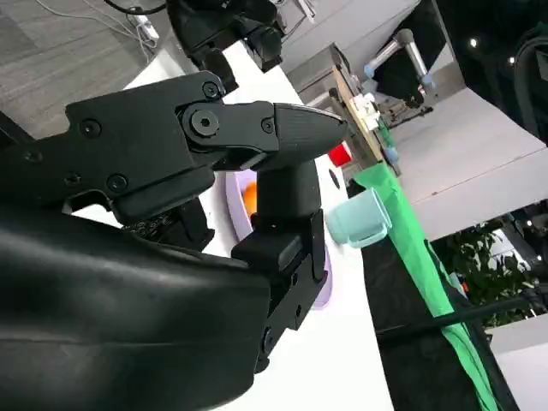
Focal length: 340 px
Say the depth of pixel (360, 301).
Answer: 2 feet
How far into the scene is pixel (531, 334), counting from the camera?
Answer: 6 feet
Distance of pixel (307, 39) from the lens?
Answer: 9 feet
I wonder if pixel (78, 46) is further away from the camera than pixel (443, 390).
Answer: Yes
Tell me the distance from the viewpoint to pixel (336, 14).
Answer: 9 feet
